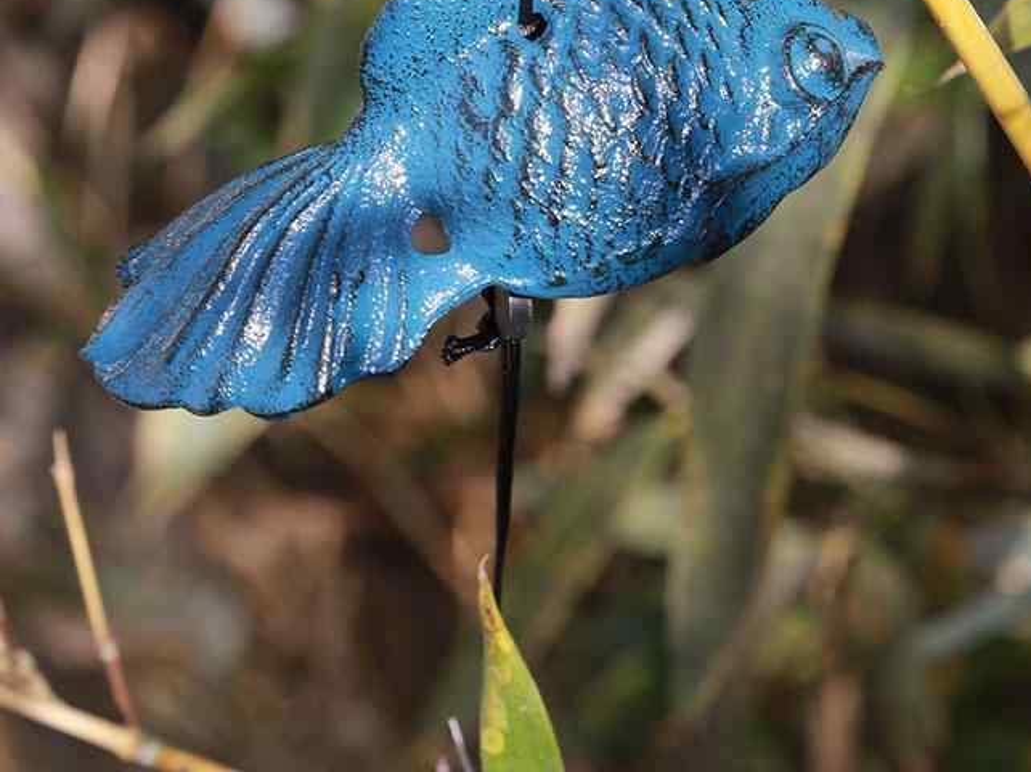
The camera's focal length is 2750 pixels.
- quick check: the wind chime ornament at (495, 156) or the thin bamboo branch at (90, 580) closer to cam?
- The wind chime ornament.
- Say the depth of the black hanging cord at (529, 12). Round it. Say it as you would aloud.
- Thirty-two centimetres.
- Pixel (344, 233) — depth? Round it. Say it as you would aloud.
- Thirty-two centimetres.
